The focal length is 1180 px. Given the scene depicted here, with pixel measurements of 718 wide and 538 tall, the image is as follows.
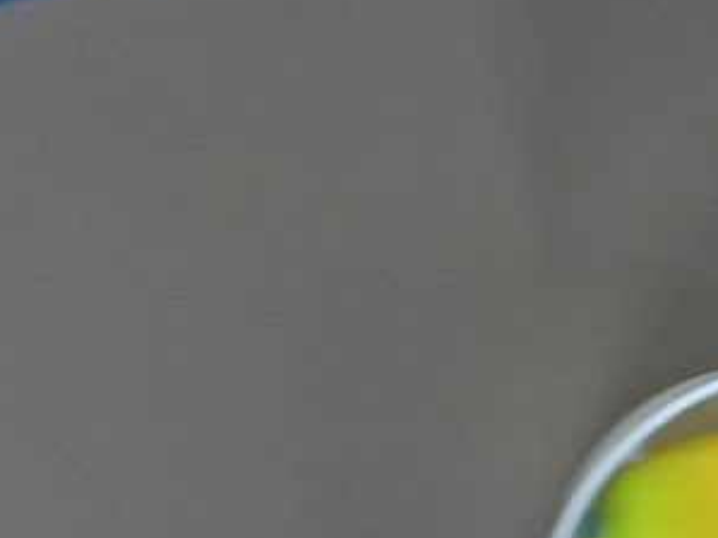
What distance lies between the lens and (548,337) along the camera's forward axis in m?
0.27

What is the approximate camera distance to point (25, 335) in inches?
11.25

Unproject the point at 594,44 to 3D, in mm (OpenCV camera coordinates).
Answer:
(54, -52, 266)

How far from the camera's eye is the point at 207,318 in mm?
281

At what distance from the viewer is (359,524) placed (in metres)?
0.28

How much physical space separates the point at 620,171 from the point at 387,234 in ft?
0.18

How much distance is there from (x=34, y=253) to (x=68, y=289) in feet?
0.04

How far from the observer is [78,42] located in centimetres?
27.8

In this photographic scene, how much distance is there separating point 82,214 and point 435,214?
0.08m

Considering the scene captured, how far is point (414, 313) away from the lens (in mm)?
276

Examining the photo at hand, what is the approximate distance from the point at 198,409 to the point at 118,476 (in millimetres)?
24

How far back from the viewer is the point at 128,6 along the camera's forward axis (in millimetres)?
276

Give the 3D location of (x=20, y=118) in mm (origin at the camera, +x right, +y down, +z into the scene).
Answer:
(-78, -35, 282)

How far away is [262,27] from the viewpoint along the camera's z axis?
273 millimetres

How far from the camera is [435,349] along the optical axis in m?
0.28

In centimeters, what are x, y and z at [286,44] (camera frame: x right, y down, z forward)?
(-1.7, -5.2, 27.3)

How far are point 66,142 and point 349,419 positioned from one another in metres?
0.09

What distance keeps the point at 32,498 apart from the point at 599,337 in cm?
13.7
